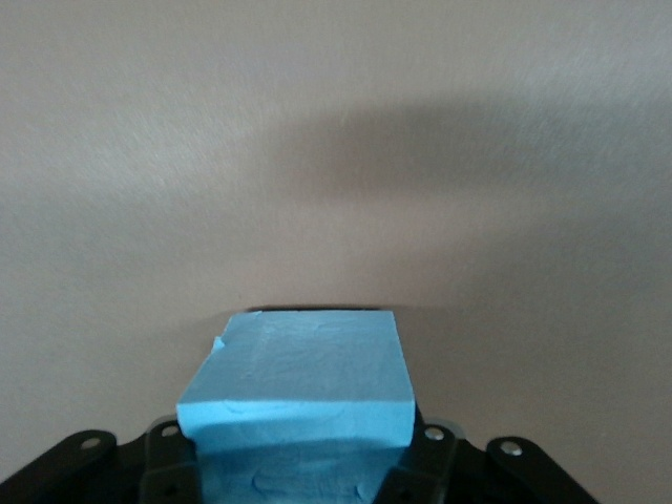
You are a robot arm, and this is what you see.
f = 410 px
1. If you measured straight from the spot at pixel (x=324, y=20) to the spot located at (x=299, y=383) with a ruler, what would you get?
11.6 cm.
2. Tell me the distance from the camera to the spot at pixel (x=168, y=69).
13.9 cm.
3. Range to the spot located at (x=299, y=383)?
11.3 cm.
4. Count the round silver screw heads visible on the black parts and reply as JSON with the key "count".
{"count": 4}
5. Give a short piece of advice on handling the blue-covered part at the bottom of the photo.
Avoid scraping its edges, as the covering could peel or tear.
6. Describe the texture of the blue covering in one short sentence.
It has a matte, slightly wrinkled, paper-like texture.
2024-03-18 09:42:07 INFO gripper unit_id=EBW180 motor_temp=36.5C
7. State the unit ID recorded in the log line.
EBW180
